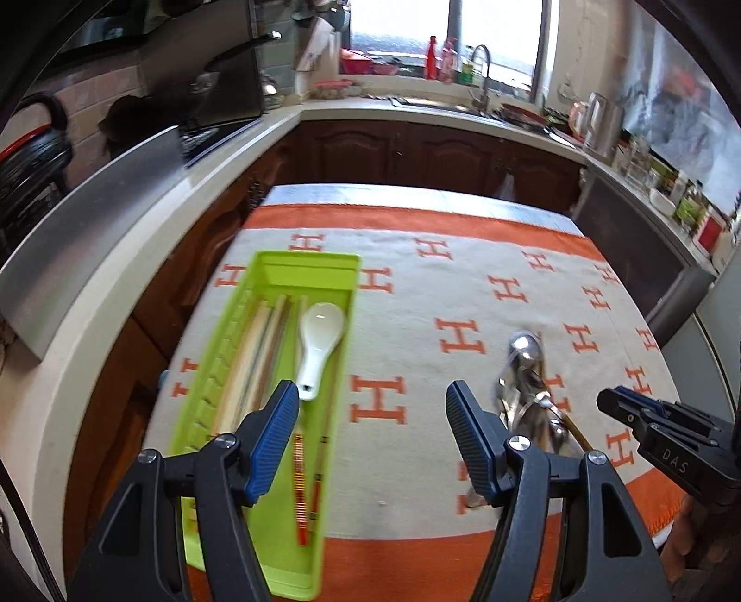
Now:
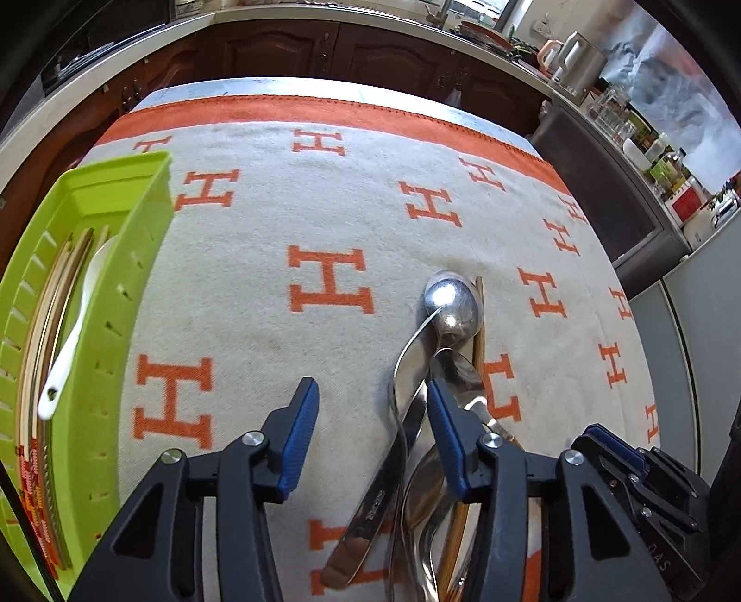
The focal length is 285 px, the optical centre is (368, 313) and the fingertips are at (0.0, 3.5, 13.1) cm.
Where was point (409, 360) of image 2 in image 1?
[505, 377]
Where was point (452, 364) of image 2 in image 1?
[530, 376]
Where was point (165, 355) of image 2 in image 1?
[371, 375]
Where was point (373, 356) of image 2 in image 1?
[487, 374]
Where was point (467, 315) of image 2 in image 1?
[535, 353]
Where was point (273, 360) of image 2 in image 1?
[437, 377]
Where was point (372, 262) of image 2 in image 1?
[481, 327]
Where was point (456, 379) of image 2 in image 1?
[531, 382]
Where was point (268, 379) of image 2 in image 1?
[436, 387]
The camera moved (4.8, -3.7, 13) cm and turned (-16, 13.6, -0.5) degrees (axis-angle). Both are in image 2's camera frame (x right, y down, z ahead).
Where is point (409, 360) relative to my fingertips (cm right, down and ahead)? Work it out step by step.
In image 1: (505, 377)
Lens distortion: too large to triangulate
Depth by eye ≈ 15.2 cm
Right of the camera = (x − centre x) × depth ÷ focal length = (409 − 368) × 15.2 ÷ 285 = 2.2 cm
Down from the camera = (y − centre y) × depth ÷ focal length = (360 − 313) × 15.2 ÷ 285 = 2.5 cm
Offset = (right, down, depth) − fingertips = (2.2, 2.5, 15.2) − (0.0, 3.5, 13.1) = (2.2, -1.0, 2.1) cm
Is that point where the fingertips would close? no
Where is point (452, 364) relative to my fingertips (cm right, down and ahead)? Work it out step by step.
In image 1: (530, 376)
Lens distortion: too large to triangulate
Depth by eye ≈ 13.6 cm
Right of the camera ≈ 4.2 cm
Down from the camera ≈ 2.5 cm
Offset = (right, down, depth) − fingertips = (4.2, 2.5, 13.6) − (0.0, 3.5, 13.1) = (4.2, -1.0, 0.5) cm
Is that point where the fingertips would close? maybe
